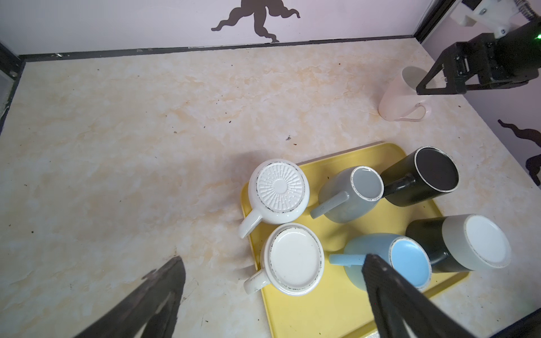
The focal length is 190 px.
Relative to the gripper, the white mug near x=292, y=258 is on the right.
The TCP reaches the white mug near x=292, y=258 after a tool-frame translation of 25 mm right, 130 mm down and 105 mm forward.
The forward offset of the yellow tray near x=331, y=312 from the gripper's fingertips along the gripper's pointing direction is 102 mm.
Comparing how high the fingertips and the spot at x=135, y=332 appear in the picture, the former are higher.
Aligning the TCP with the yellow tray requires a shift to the right.
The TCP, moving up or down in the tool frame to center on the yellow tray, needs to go 243 mm down.
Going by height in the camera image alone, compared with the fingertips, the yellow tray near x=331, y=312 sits lower.
